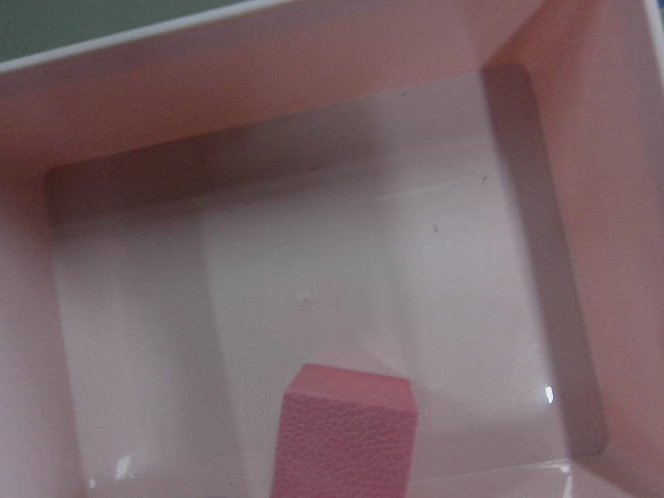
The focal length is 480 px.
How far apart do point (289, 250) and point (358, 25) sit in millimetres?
128

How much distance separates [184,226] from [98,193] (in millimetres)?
60

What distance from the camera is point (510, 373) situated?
0.268 metres

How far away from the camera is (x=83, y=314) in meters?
0.296

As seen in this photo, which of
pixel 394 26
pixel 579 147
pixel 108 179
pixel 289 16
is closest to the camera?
pixel 289 16

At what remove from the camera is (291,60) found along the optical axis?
0.759 ft

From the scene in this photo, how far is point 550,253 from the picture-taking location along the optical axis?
27.0 cm

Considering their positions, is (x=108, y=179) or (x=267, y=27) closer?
(x=267, y=27)

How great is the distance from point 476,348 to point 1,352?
256 millimetres

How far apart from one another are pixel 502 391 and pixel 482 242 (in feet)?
0.273

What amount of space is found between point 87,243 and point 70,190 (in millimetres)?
36

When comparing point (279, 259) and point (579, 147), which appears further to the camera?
point (279, 259)

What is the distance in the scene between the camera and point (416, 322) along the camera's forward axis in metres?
0.275

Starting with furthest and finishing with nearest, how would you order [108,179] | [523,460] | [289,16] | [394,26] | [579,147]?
1. [108,179]
2. [523,460]
3. [579,147]
4. [394,26]
5. [289,16]

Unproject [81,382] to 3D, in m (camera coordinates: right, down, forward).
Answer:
(-0.152, 0.081, 0.294)

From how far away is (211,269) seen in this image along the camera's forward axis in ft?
0.948

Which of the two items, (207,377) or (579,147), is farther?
(207,377)

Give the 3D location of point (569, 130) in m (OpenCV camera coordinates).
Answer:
(0.121, -0.060, 0.246)

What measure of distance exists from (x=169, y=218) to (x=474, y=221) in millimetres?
181

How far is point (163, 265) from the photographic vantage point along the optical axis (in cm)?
29.2

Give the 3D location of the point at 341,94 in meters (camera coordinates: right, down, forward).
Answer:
(0.006, -0.088, 0.277)

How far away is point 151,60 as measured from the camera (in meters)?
0.210

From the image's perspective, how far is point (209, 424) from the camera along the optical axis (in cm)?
28.3
